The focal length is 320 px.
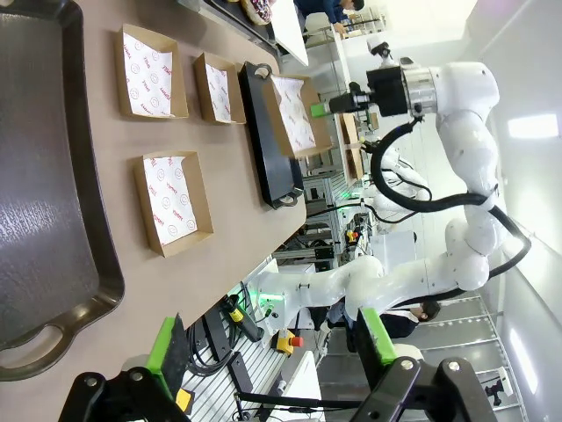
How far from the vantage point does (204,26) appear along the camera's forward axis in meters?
0.609

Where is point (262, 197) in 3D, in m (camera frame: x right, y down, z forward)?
(-0.045, -0.044, 0.798)

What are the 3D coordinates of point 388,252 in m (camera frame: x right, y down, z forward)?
(0.938, 0.331, 2.650)

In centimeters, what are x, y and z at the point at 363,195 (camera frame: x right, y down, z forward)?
(72.9, -17.0, 275.5)

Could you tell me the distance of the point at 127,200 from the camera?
1.301ft

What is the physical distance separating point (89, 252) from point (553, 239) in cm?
314.5

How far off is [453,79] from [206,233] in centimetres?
49.8

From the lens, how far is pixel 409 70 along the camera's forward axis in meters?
0.481

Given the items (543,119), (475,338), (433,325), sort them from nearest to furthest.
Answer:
(543,119)
(475,338)
(433,325)

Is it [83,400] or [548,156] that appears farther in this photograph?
[548,156]

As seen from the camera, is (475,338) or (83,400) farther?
(475,338)

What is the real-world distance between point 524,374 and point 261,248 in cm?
346.6

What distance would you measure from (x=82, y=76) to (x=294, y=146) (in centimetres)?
32.7

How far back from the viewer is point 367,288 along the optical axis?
0.864 metres

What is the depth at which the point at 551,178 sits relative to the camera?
2013 millimetres

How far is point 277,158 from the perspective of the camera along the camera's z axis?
0.905 m

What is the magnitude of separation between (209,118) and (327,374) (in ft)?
12.164

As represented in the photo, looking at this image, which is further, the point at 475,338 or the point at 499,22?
the point at 475,338

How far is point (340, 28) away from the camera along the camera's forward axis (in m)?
3.619

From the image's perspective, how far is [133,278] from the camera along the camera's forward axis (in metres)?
0.387

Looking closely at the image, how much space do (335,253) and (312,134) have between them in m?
2.025

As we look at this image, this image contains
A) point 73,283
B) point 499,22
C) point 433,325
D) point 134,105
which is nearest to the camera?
point 73,283

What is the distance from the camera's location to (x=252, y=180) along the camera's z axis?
0.752 m
